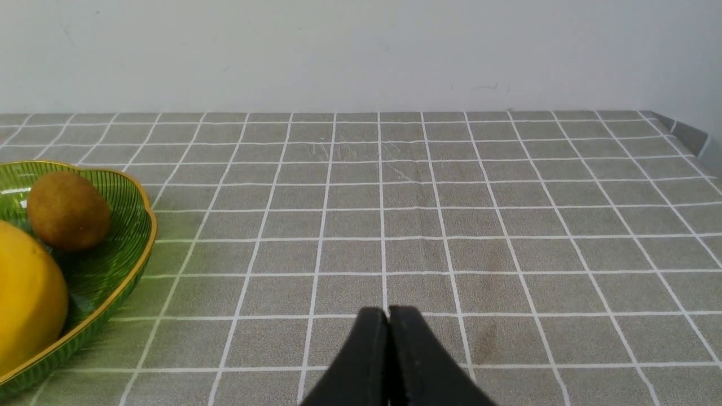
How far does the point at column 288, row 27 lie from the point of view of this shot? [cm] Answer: 53.1
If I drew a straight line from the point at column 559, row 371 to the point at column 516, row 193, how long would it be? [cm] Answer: 19.3
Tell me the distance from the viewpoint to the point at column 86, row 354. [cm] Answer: 32.0
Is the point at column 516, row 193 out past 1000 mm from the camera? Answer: no
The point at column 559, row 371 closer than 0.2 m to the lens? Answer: no
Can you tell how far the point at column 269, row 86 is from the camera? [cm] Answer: 57.2
